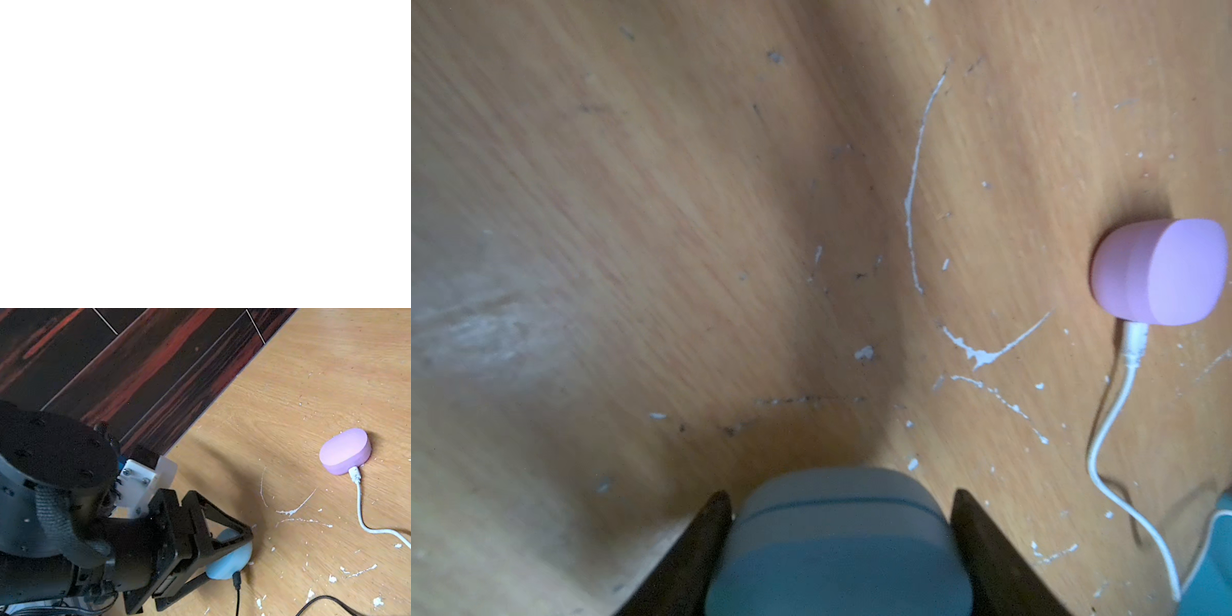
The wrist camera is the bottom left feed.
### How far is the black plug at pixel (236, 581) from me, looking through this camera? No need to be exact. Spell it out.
Thirty-five centimetres

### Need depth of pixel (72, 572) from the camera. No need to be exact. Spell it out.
Twenty-five centimetres

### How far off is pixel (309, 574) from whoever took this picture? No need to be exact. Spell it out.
Thirty centimetres

